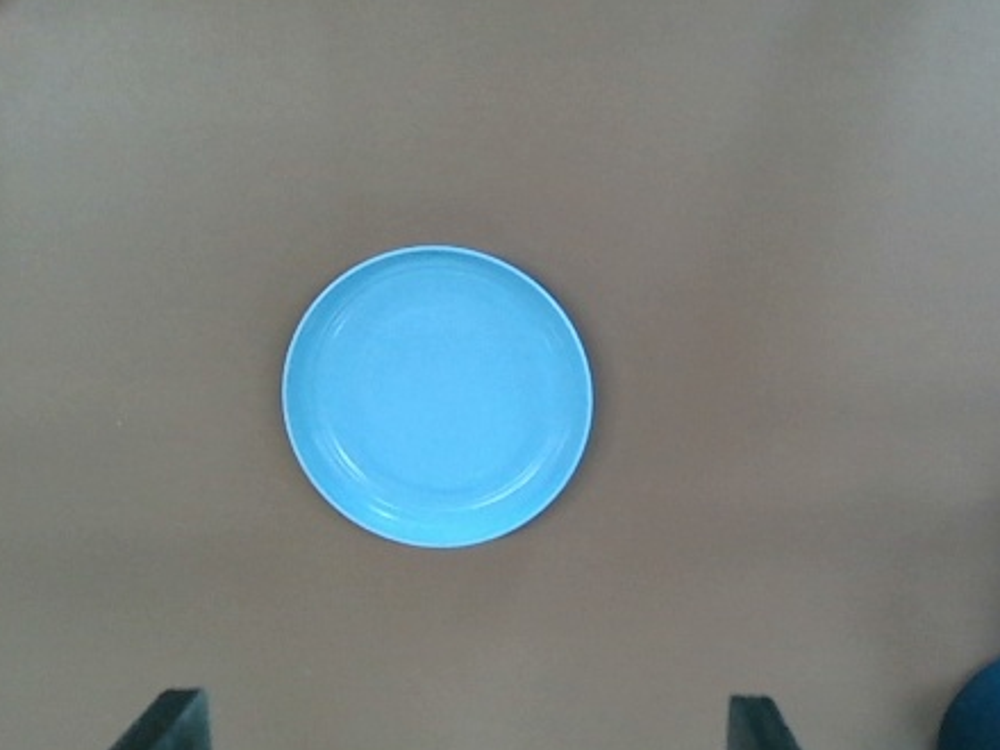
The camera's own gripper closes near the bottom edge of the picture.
<question>Give the up/down error between the gripper's forward axis and the blue plate at (435, 376), measured in the wrist camera view.</question>
<answer>2.5 cm up.</answer>
<question>what sideways move puts the gripper in line with the blue plate at (435, 376)?</question>
<answer>5.1 cm to the left.</answer>
<question>How far to go forward till I'm level with the blue plate at (435, 376)?</question>
<answer>42.3 cm.</answer>
